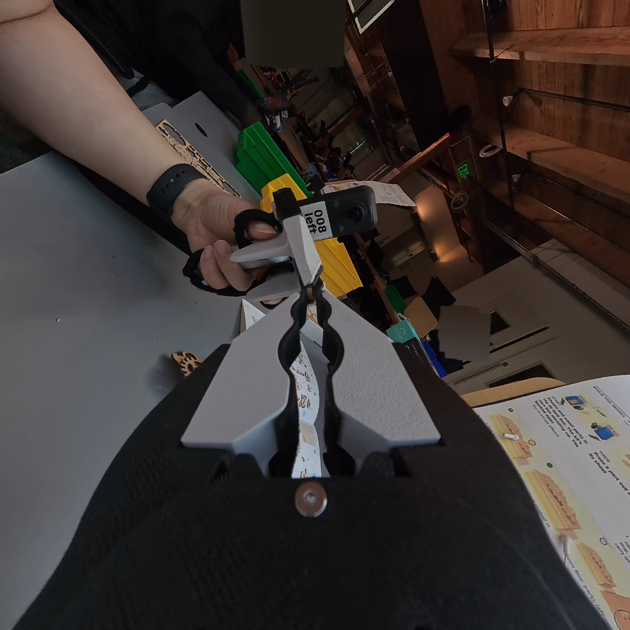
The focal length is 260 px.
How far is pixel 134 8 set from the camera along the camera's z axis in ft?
2.46

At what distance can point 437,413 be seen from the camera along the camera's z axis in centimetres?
7.1

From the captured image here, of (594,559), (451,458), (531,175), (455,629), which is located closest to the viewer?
(455,629)

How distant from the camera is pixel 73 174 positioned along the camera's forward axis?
257 millimetres

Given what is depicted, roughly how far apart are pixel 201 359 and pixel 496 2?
450.3cm

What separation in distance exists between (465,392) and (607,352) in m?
1.83

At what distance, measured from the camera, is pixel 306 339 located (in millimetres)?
499

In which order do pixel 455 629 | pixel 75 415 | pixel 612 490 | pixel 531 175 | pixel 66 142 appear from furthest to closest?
pixel 531 175
pixel 612 490
pixel 66 142
pixel 75 415
pixel 455 629

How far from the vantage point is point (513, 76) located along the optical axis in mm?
3531

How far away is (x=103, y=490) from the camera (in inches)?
2.18

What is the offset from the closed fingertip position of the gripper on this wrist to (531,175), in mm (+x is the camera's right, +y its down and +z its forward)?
(3519, -2251, 4143)

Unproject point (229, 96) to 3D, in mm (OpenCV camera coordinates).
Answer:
(-283, -720, 872)

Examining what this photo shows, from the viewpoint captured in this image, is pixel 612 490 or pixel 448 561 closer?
pixel 448 561

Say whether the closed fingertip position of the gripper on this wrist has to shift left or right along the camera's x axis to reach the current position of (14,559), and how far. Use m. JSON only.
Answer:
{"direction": "left", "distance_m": 0.136}

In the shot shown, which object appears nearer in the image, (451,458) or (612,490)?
(451,458)

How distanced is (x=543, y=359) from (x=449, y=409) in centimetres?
520.4

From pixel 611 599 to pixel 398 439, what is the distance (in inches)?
19.19

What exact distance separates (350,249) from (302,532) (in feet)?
12.40

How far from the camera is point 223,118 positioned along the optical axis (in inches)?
35.17

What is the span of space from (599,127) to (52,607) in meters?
4.77

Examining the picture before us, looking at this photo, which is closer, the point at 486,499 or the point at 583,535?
the point at 486,499

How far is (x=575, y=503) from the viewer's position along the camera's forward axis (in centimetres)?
35.8

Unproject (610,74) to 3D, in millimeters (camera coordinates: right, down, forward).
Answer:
(2809, -2291, 2516)

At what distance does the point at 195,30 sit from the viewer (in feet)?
2.42

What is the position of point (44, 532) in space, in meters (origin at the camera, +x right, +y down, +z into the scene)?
(-0.135, 0.108, 0.132)

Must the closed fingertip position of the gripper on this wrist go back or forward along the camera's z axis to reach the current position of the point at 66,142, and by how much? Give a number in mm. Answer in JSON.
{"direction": "forward", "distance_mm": 88}

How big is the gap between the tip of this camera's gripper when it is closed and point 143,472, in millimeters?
112
